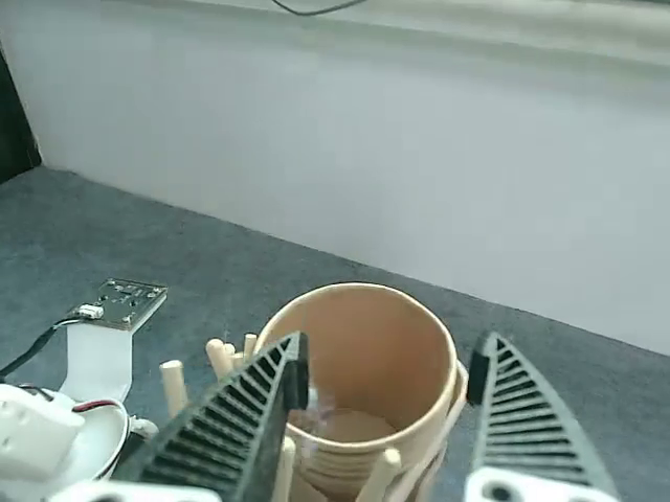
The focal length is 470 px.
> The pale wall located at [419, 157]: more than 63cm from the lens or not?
no
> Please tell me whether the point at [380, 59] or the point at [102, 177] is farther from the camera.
point at [102, 177]
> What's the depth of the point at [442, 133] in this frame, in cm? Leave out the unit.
41.8
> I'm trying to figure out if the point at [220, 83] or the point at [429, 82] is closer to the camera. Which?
point at [429, 82]
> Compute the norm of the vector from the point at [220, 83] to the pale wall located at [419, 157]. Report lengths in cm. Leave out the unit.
22.5
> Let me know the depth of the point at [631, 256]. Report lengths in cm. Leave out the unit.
40.4
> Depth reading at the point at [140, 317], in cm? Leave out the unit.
45.3
